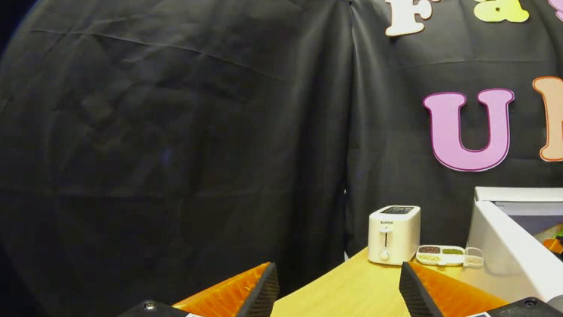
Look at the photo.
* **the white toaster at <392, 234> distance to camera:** 21.5 in
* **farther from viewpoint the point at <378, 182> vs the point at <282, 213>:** the point at <378, 182>
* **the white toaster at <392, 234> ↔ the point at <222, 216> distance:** 16.9 in
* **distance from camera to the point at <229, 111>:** 22.9 in
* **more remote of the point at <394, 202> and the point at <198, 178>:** the point at <394, 202>
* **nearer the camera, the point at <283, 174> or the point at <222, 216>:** the point at <222, 216>
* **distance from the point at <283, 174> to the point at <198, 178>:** 9.9 in
